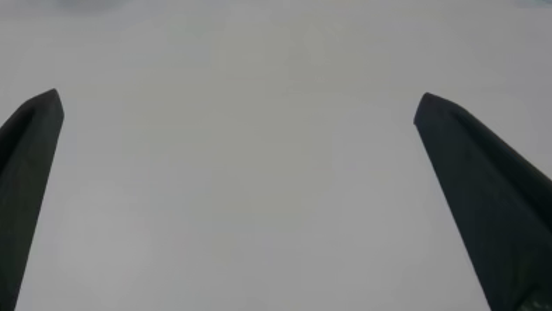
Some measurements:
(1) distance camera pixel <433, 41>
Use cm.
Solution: 41.1 cm.
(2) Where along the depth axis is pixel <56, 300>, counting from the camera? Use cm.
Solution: 22.7 cm.
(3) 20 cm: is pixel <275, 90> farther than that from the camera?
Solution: Yes.
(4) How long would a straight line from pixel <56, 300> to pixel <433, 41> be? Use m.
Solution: 0.356 m.
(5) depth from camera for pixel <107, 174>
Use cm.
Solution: 28.7 cm.
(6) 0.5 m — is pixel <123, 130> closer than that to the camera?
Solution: Yes.
